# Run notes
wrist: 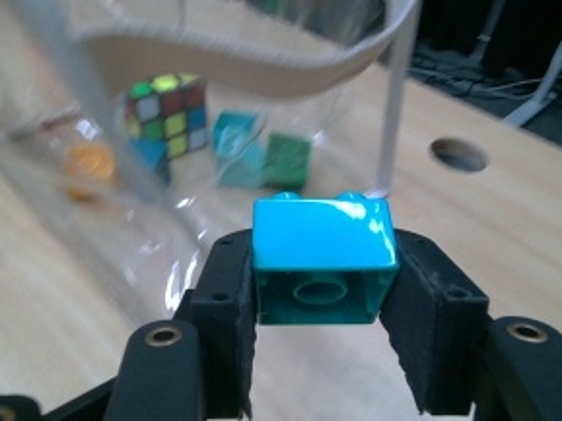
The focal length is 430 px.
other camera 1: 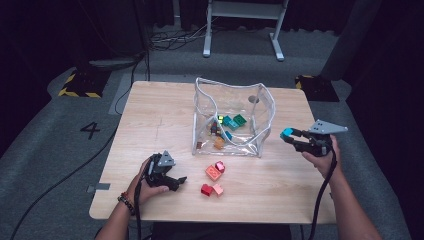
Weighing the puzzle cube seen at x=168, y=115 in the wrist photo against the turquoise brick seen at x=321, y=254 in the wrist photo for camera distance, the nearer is the turquoise brick.
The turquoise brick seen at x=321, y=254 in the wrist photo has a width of 2.8 centimetres.
